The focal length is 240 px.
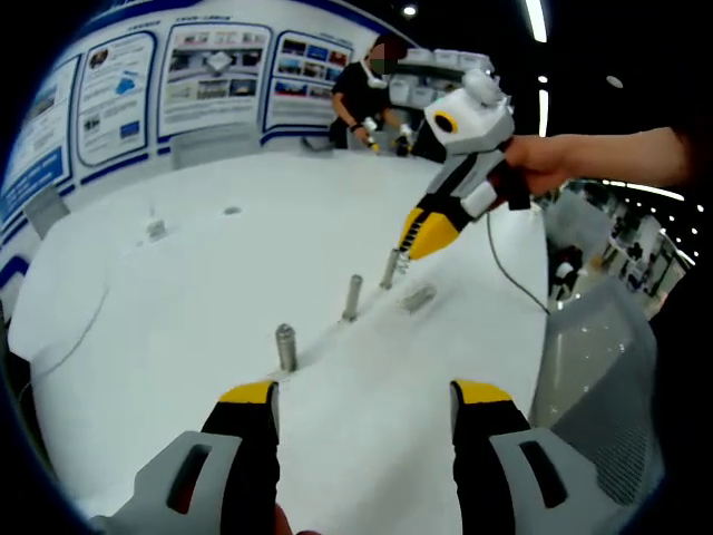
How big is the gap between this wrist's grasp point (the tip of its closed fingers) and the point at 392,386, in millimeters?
108

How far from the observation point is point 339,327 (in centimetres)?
25.5

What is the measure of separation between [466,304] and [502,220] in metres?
0.610

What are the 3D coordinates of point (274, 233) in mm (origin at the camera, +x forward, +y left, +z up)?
(385, 148, 68)

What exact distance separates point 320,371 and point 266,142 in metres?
2.350

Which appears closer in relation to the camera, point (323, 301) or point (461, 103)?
point (461, 103)

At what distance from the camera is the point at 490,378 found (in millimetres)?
224

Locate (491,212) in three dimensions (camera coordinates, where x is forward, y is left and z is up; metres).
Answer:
(0.785, -0.500, 0.232)

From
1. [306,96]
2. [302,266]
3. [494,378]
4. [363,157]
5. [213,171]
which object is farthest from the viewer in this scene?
[306,96]

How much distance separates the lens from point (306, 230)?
41.0 cm

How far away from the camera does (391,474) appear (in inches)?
5.40

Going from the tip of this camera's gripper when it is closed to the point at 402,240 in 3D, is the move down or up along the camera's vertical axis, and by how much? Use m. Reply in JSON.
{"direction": "up", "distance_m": 0.090}

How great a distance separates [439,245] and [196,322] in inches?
10.44

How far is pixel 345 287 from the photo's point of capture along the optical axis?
31.0 centimetres

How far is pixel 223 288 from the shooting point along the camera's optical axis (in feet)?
0.867

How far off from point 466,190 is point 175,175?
0.915 metres

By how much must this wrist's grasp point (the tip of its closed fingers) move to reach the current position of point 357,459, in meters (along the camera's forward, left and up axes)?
(0.030, 0.007, -0.090)

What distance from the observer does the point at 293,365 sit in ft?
0.649

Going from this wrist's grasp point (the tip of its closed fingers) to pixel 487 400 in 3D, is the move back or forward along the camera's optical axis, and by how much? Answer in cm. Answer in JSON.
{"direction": "back", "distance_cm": 3.9}

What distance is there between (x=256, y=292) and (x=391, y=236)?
0.893ft

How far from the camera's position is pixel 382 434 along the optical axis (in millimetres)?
167

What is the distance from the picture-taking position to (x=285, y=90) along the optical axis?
5.482 ft

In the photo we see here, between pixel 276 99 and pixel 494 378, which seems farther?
pixel 276 99

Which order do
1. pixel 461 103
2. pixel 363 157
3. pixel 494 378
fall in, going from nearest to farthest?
pixel 461 103 → pixel 494 378 → pixel 363 157

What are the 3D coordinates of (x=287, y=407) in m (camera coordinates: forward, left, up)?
(0.172, 0.062, -0.115)

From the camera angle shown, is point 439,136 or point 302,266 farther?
point 302,266

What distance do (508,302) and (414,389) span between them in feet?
0.818
